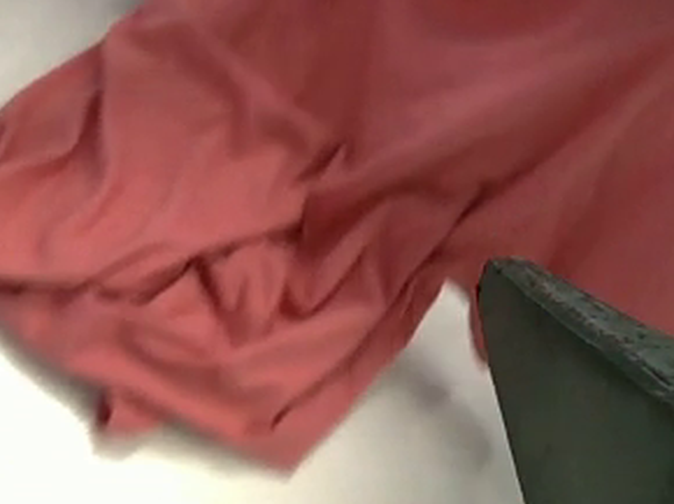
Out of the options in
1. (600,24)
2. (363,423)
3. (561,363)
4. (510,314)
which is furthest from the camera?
(363,423)

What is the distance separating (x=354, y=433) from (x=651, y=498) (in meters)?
0.533

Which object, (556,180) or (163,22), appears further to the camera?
(163,22)

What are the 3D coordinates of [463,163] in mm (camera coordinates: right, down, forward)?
(78, -56, 580)

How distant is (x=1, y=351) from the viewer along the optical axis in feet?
1.676

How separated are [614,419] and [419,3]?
54.6 cm

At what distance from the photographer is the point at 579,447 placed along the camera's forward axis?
0.115m

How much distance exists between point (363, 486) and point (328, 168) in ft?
0.714

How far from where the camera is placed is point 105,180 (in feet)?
1.891

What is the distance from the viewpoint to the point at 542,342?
0.418ft

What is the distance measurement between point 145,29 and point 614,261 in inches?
14.32

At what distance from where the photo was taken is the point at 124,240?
1.837 feet

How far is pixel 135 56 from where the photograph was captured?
644 millimetres

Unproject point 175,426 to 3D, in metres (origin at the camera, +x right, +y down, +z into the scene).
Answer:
(-0.097, 0.104, 0.547)

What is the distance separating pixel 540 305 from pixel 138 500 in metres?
0.420

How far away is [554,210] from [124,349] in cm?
26.8

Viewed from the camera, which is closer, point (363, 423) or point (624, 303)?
point (624, 303)

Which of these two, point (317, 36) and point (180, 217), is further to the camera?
point (317, 36)

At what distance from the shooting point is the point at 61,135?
590 millimetres

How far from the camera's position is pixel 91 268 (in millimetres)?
535

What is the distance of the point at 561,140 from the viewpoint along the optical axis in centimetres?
55.5

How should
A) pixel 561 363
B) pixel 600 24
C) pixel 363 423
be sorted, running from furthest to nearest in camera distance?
pixel 363 423 > pixel 600 24 > pixel 561 363

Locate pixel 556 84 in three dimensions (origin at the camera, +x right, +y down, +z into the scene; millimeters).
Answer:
(128, -99, 542)
